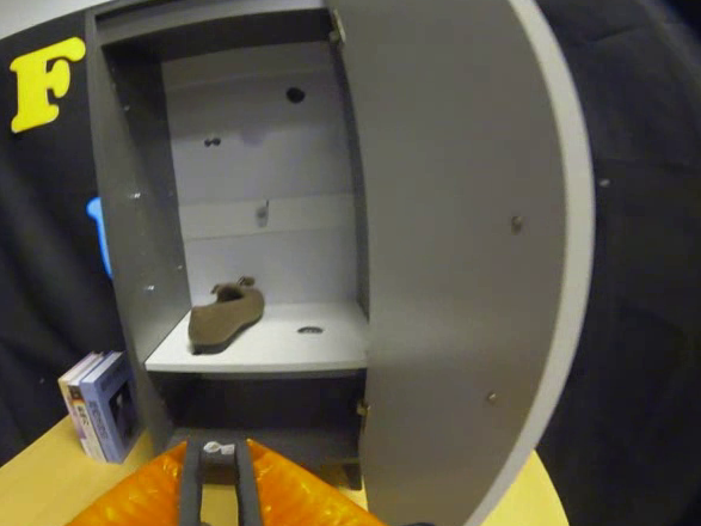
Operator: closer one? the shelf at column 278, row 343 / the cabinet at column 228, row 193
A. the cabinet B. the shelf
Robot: B
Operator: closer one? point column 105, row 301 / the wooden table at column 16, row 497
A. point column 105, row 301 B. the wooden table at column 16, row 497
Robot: B
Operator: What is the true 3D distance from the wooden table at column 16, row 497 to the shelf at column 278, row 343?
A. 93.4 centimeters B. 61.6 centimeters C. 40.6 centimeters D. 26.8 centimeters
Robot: B
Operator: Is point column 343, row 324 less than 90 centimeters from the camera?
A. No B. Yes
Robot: B
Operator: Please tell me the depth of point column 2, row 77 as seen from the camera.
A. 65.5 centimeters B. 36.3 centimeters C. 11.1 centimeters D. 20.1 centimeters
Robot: A
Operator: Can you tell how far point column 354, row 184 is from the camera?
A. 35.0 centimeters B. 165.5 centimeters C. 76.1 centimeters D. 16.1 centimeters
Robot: C
